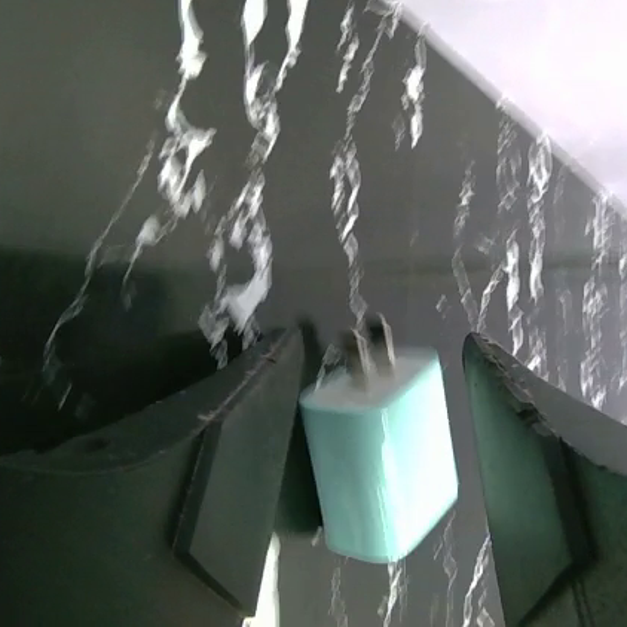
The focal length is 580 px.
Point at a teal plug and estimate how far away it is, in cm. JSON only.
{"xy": [376, 412], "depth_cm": 14.4}
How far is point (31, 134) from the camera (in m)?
0.102
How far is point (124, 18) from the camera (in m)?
0.118
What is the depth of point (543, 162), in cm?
33.1
